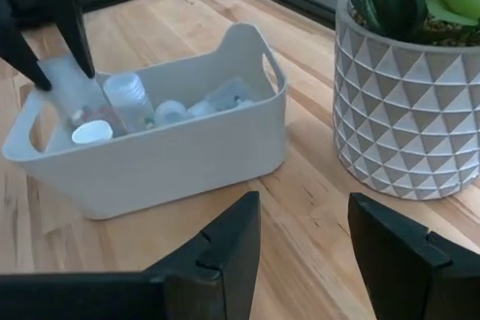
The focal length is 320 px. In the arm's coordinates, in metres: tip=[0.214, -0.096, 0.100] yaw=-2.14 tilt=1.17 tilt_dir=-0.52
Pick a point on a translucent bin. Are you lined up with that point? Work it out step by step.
Translucent bin: pixel (158, 144)
Where the gripper would land if lowered vertically: (320, 317)
Offset right in the image: about -0.095 m
Offset up in the image: about 0.086 m
Image right, in the arm's axes = (cos(yaw), sin(yaw)) = (cos(-2.14), sin(-2.14)) = (-0.539, -0.842)
Image up, in the arm's axes = (-sin(yaw), cos(yaw)) = (0.842, -0.539)
Move = offset right * image right + offset up * image up = -0.095 * (-0.539, -0.842) + 0.086 * (0.842, -0.539) = (0.124, 0.034) m
Target = tip + move = (0.214, -0.096) + (0.124, 0.034) = (0.338, -0.062) m
Length of the move = sqrt(0.124^2 + 0.034^2) = 0.129 m
Lined up (within 0.02 m)? 0.129 >= 0.02, so no
